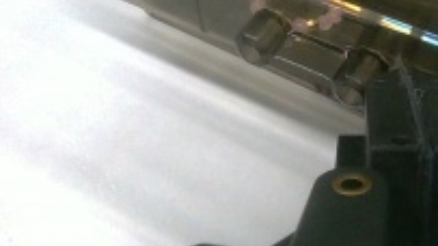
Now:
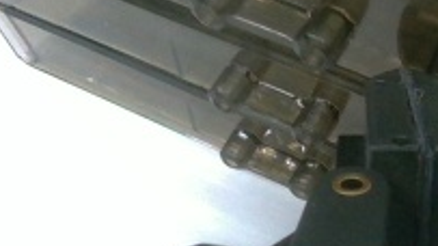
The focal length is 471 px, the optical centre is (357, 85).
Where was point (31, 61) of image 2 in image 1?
[153, 12]
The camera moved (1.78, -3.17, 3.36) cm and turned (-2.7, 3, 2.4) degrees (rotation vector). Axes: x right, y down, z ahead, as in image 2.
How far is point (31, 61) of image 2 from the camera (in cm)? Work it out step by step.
Match in image 1: (153, 12)
Lens distortion: small
Without the rotation = (153, 12) rotated by (2.7, -3, -2.4) degrees = (118, -4)
Disparity in x = 118 - 31 = 87 px
Pixels from centre = 118 - 357 = -239 px
Depth = (focal length × move right - pixels from centre × move ahead) / disparity = (471 × 1.78 - (-239) × 3.36) / 87 = (838.38 - (-803.04)) / 87 = 1641.42 / 87 = 18.9 cm
